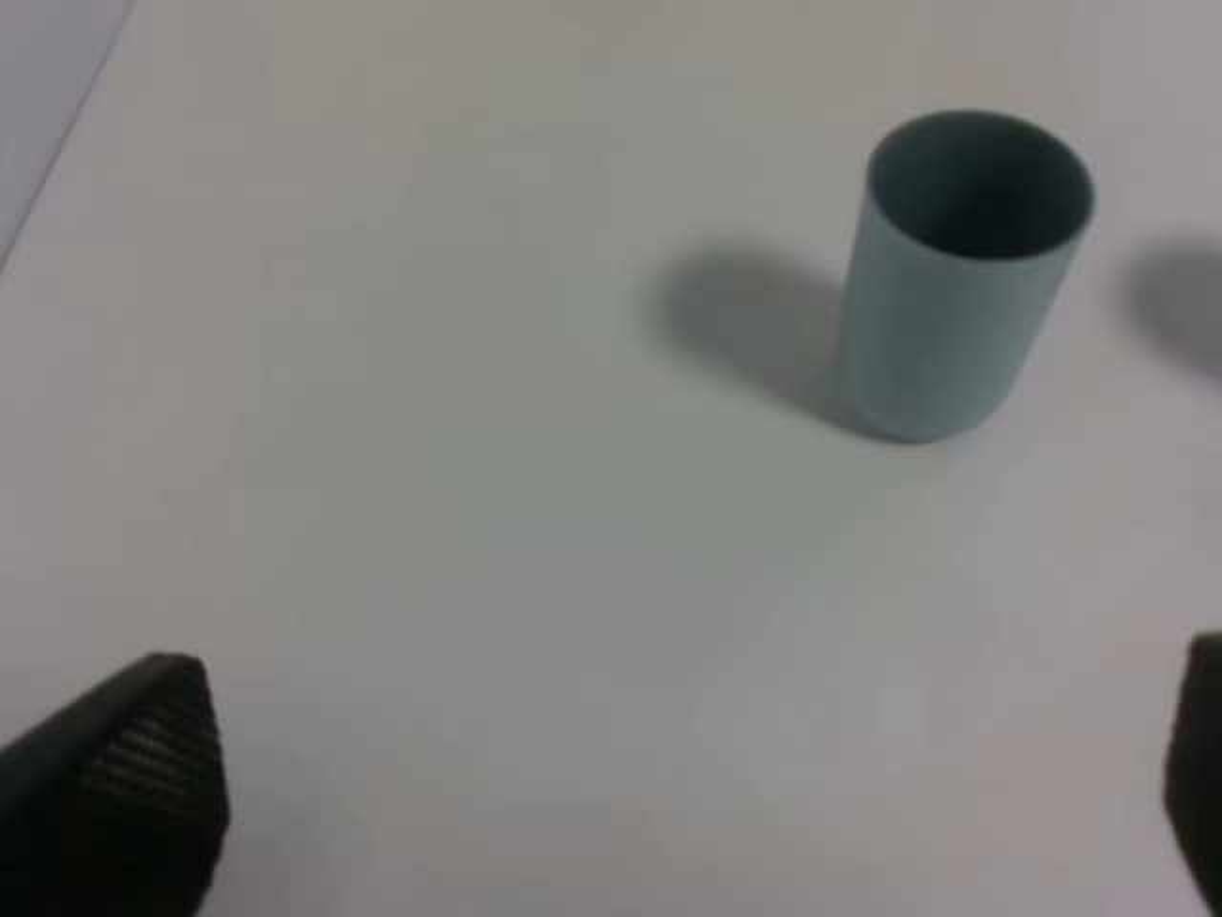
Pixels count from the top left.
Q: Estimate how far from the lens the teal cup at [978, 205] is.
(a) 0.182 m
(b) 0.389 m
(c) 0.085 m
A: (b)
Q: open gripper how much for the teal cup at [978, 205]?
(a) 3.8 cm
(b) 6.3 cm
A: (b)
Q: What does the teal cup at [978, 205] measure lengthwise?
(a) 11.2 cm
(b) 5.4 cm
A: (a)
